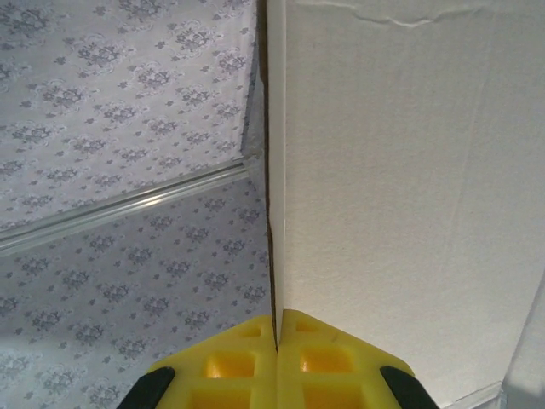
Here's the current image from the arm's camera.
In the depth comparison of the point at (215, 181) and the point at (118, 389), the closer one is the point at (118, 389).
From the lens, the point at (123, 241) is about 724 millimeters away.
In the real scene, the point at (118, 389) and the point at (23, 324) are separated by 223 millimeters, point to point.
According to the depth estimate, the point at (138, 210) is 759 millimeters from the camera.
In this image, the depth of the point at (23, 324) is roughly 624 millimeters.
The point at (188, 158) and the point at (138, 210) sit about 169 millimeters from each other.
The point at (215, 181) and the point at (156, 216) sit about 161 millimeters from each other.
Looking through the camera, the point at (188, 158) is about 736 millimeters away.
